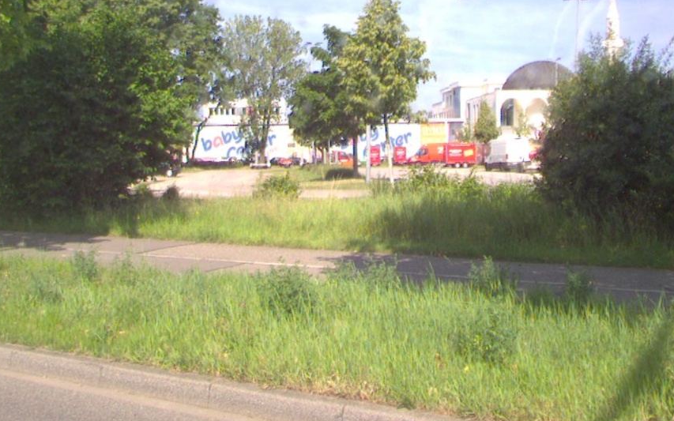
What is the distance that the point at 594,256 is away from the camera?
467 inches

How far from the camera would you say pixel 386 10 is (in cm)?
2327

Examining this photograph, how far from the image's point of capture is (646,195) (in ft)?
42.5

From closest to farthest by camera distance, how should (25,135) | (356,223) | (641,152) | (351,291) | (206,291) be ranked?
(351,291)
(206,291)
(641,152)
(356,223)
(25,135)

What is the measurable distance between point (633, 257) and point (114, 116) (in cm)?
1262

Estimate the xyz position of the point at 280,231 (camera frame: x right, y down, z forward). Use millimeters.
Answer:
(-1135, 389, 15366)

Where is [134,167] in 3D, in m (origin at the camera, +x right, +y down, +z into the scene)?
(-5.09, -1.04, 19.23)

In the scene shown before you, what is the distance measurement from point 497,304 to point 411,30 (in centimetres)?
1740

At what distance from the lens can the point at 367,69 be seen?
22.4 meters

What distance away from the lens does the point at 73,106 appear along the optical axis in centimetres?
1853

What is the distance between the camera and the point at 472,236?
13.9 m

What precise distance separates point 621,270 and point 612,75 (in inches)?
143

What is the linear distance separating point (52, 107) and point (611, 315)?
14659 millimetres

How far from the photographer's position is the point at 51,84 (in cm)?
1749

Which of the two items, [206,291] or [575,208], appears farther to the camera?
[575,208]

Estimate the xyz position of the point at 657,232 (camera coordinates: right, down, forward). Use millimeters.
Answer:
(4963, 323, 12260)

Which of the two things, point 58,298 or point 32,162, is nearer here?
point 58,298

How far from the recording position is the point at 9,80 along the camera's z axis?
17648 millimetres

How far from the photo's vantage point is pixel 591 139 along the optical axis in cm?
1329

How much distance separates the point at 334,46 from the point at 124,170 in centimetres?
2210

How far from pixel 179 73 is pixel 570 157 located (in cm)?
1098

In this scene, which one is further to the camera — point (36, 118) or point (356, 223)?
point (36, 118)

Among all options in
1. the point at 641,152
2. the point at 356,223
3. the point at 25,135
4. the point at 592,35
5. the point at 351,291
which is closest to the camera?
the point at 351,291
